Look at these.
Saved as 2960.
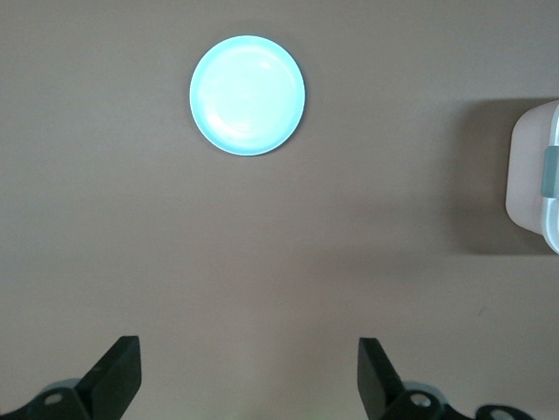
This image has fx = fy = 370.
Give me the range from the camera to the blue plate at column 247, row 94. roughly 60.5 centimetres
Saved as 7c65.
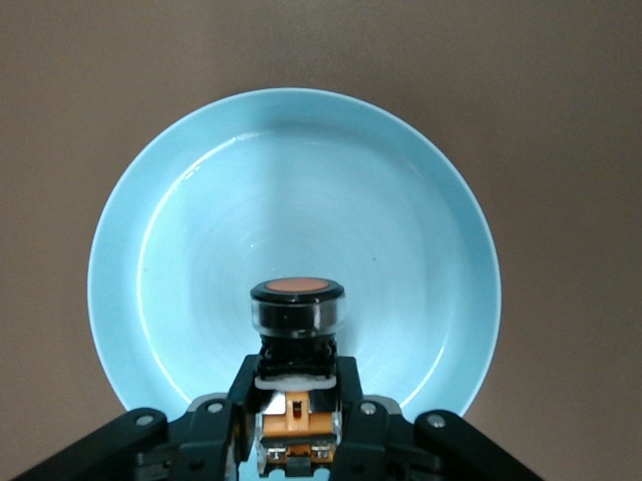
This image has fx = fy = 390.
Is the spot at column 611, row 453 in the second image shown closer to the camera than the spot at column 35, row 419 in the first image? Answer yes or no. no
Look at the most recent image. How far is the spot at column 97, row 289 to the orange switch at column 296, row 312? roughly 11.2 centimetres
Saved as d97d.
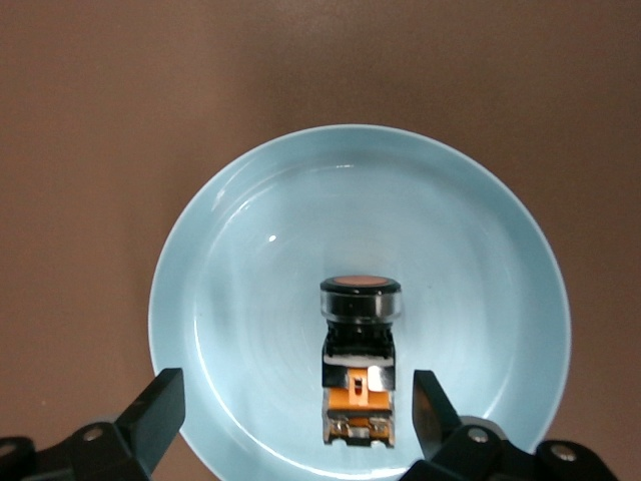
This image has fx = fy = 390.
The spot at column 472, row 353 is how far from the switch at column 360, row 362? roughly 6.0 centimetres
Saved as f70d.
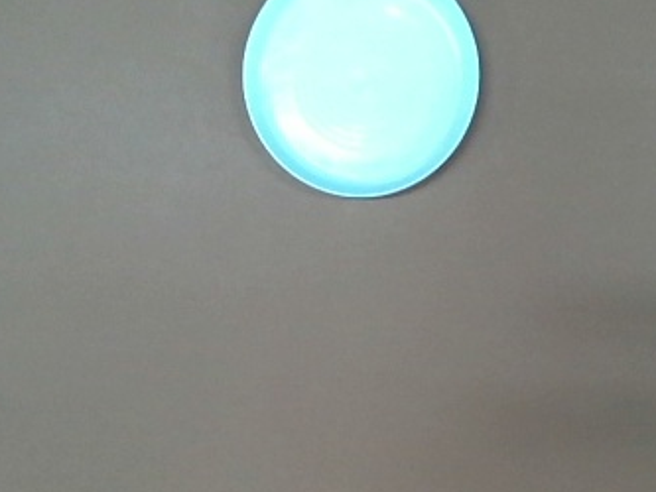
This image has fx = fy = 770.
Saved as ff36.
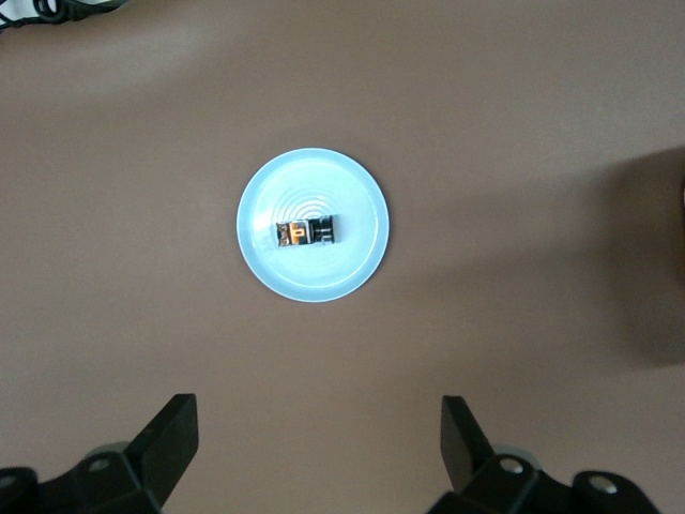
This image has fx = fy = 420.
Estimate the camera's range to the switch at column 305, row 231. roughly 48.5 centimetres
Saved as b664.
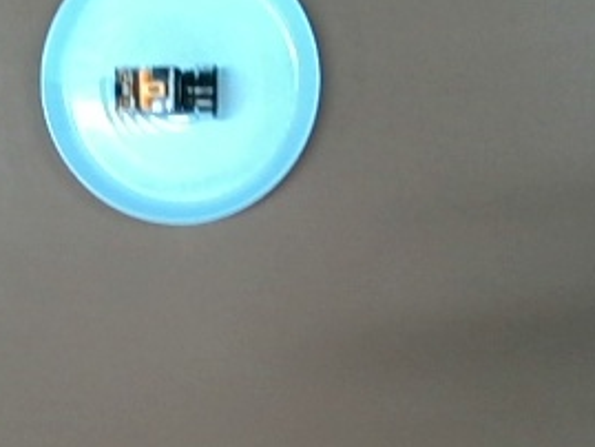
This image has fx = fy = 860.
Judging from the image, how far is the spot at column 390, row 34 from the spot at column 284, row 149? roughly 10.2 centimetres
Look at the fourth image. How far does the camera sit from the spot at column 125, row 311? roughly 66.8 centimetres
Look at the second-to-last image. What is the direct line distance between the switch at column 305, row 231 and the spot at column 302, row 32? roughly 23.9 centimetres
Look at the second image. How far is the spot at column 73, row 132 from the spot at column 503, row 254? roughly 22.2 centimetres
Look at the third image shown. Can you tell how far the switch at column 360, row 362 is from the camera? roughly 15.6 centimetres
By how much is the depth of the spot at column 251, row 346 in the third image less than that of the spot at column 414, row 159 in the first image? 42.8 centimetres
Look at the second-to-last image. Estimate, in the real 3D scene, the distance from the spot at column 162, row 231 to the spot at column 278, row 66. roughly 25.4 centimetres
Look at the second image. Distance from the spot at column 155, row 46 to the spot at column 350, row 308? roughly 16.0 centimetres
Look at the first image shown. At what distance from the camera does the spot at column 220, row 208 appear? roughly 63.7 centimetres
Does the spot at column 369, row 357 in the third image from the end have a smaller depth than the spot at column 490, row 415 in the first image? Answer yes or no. no
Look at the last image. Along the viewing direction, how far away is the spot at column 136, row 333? roughly 60.0 centimetres
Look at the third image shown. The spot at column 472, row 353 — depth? roughly 18.1 centimetres
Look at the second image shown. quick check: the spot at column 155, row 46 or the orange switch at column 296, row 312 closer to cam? the orange switch at column 296, row 312
